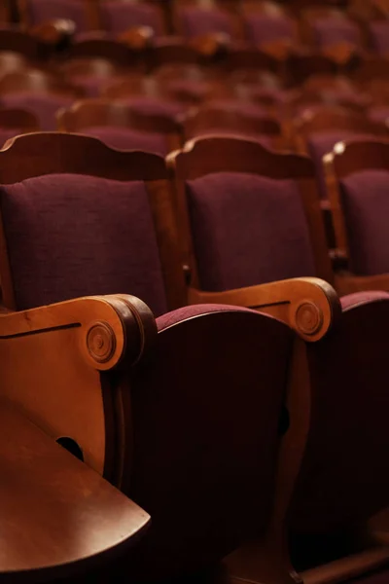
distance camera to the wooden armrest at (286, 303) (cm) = 299.2
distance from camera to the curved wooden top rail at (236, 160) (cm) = 358.6
